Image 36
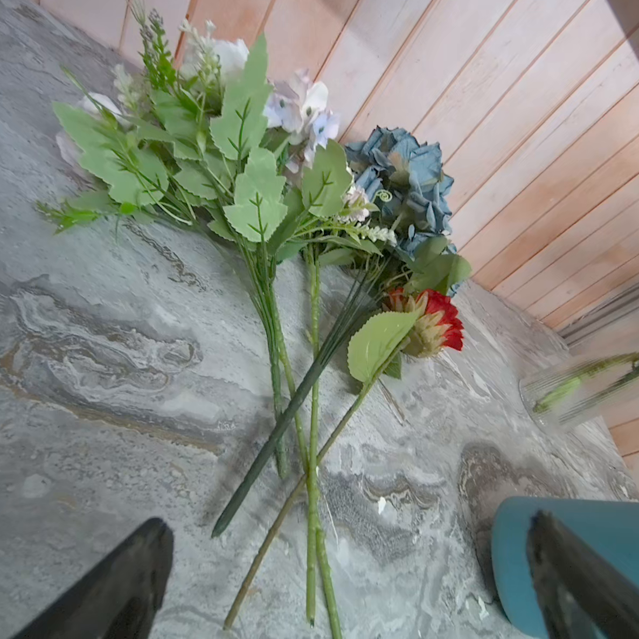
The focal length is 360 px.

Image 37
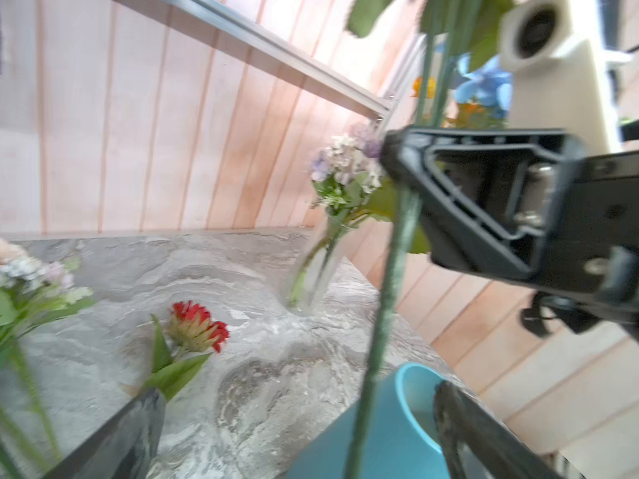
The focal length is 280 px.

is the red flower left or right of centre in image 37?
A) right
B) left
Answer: B
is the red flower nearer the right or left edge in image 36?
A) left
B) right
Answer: B
